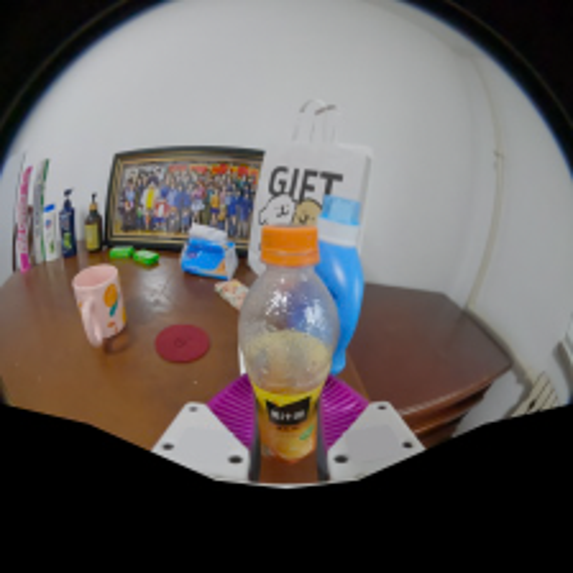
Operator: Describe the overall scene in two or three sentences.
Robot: A gripper holds a clear drink bottle with an orange cap in front of a brown wooden table. On the table are a pink mug, a round dark-red mat, a tissue pack, several bottles and a framed group photo. A white gift bag and a blue container stand behind the bottle, against a plain pale wall.
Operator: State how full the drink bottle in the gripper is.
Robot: The bottle is only partly full, with yellowish liquid in its lower part.
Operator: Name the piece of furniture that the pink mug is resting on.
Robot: The brown wooden table
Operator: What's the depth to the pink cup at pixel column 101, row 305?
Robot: From the lens, the pink cup at pixel column 101, row 305 is about 24.7 centimetres away.
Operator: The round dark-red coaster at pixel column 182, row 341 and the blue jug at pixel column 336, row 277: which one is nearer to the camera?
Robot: In the depth comparison of the round dark-red coaster at pixel column 182, row 341 and the blue jug at pixel column 336, row 277, the closer one is the blue jug.
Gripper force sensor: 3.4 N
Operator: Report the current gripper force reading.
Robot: The gripper force sensor reads 3.4 N.
